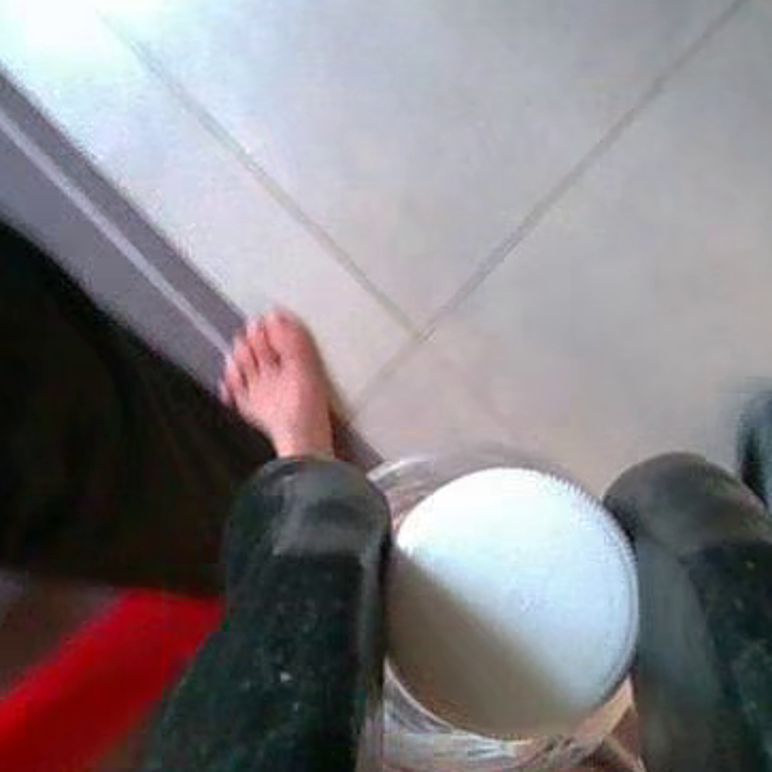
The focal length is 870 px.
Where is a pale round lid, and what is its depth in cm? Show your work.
Location: (511, 588)
Edges: (512, 468), (512, 736)
Span in the image = 736 - 468 = 268 px
Real span ≈ 2.8 cm
Depth = focal length × real span / span in the image = 870 × 2.8 / 268 = 9.1 cm
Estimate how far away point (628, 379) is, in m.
0.63
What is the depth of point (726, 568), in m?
0.07
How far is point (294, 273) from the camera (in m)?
0.68
